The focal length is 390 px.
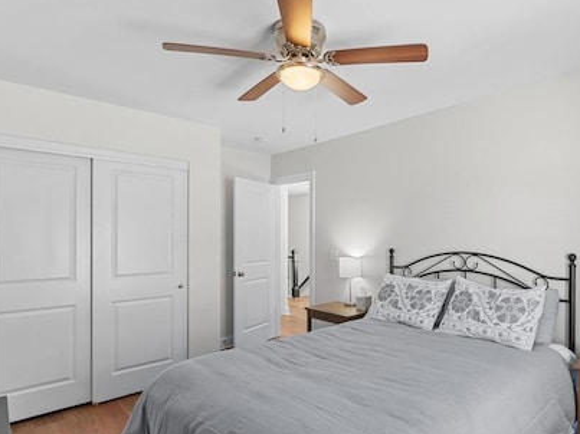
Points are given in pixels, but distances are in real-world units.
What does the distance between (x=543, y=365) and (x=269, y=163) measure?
414 cm

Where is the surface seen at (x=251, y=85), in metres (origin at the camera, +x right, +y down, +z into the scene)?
(-0.27, -0.98, 3.03)

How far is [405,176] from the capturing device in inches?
145

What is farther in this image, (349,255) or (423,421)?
(349,255)

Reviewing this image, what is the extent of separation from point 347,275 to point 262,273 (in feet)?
4.38

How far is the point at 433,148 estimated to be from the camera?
11.2ft

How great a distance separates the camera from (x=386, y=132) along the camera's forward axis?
3879mm

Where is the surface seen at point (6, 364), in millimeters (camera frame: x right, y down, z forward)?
(-2051, 1095, 3148)

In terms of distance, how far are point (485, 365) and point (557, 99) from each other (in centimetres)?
196

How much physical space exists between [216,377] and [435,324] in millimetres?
1629

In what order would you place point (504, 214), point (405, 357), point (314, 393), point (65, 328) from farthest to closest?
point (65, 328) → point (504, 214) → point (405, 357) → point (314, 393)

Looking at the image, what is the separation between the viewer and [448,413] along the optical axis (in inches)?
59.4

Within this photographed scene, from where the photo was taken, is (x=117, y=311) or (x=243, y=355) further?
(x=117, y=311)

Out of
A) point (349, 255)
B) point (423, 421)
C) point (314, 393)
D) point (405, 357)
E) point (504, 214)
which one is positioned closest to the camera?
point (423, 421)

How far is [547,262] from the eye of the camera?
8.54 feet

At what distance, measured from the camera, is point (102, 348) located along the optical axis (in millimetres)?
3523

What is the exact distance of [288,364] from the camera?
2.15 metres

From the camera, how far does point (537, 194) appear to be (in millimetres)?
2682

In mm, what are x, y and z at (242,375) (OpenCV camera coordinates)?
(-225, 802, 1990)

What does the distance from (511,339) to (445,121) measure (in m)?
1.93

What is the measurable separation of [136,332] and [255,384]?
2193 millimetres

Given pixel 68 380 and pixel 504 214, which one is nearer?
pixel 504 214

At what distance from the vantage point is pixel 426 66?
2546 mm
